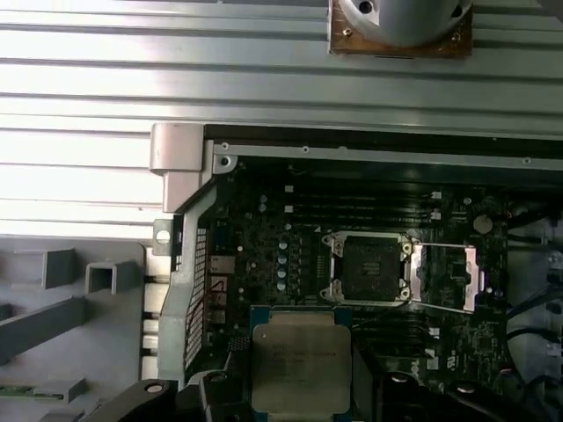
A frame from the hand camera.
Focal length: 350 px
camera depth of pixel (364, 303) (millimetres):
359
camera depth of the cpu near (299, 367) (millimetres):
149
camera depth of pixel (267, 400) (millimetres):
148
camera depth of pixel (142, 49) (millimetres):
395
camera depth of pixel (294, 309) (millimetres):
165
